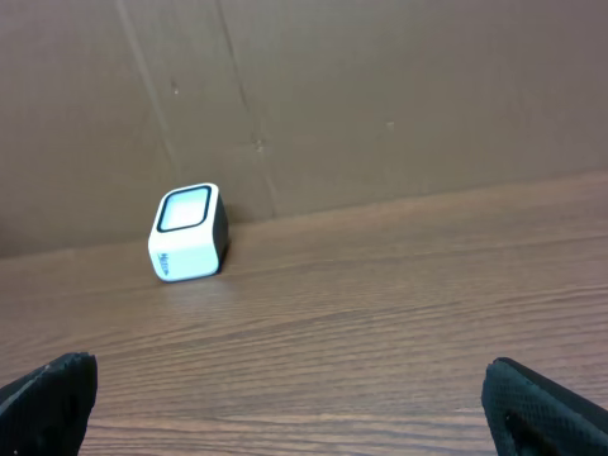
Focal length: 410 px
camera-to-brown cardboard wall at (395, 103) distance	559 mm
depth at pixel (213, 103)	596 mm
distance camera to pixel (50, 310)	545 mm
depth separation pixel (337, 322) to pixel (503, 101)	143 mm
